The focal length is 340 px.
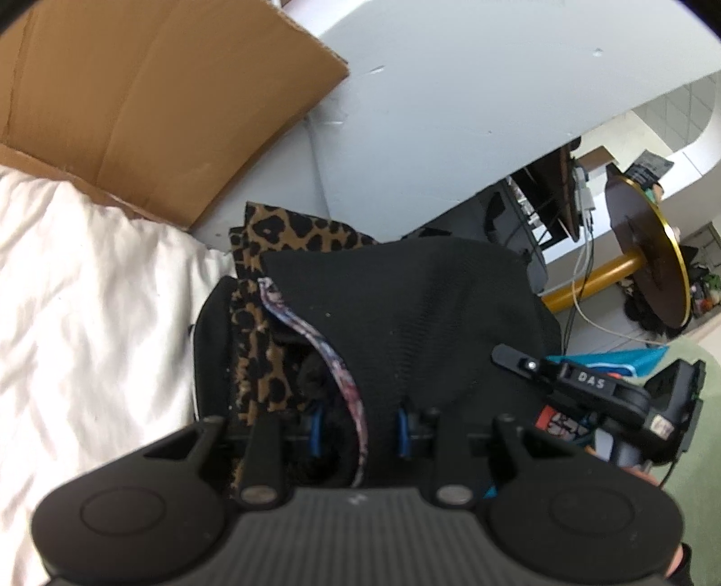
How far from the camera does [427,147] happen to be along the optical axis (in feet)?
0.865

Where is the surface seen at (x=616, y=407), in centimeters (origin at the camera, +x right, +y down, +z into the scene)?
(19.7, 7.0, 18.7)

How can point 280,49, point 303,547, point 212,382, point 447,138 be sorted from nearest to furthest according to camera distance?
point 303,547 → point 280,49 → point 212,382 → point 447,138

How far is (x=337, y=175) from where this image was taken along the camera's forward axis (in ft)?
0.910

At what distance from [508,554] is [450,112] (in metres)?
0.294

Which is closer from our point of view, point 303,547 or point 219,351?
point 303,547

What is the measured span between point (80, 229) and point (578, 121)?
45.1cm

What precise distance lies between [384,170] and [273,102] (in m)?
0.128

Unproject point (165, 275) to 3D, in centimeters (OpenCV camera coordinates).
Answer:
(-14.5, -3.0, 21.9)

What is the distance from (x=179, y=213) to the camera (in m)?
0.251

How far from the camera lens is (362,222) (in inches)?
12.86

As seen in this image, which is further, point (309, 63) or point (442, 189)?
point (442, 189)

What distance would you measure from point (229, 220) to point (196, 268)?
76 mm

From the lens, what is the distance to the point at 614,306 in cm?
202.2

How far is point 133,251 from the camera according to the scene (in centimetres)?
19.8

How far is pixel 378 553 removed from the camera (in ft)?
0.139

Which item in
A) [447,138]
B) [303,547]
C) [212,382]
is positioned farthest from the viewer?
[447,138]

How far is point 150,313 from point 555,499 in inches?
9.53

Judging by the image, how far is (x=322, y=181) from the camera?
0.926ft

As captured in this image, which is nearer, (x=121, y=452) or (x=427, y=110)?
(x=121, y=452)

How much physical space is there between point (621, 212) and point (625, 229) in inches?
2.66

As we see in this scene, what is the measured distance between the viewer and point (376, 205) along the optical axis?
31.0 centimetres

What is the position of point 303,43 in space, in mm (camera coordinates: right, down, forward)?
(-31, -157, 141)
